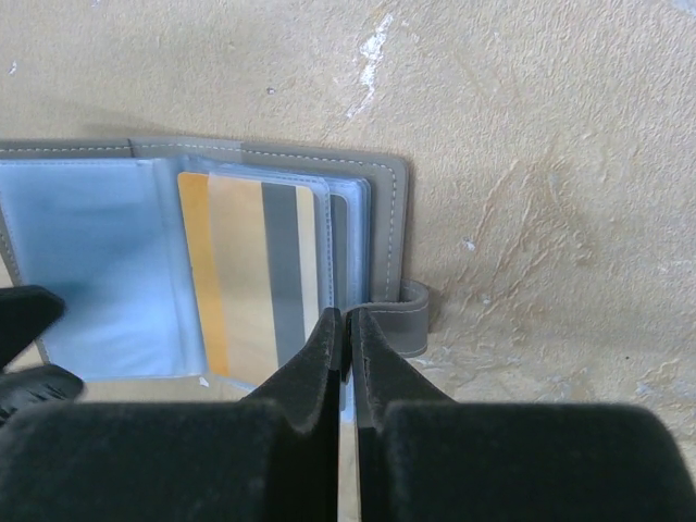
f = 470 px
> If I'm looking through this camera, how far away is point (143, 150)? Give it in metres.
0.174 m or so.
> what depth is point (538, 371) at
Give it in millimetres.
Point (538, 371) sits about 155 mm away.
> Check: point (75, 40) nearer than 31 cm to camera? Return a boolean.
True
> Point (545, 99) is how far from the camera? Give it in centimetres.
Depth: 12.4 cm.
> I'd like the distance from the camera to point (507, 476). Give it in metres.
Roughly 0.030 m from the viewpoint.
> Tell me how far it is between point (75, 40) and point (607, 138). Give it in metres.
They're about 0.180 m apart.
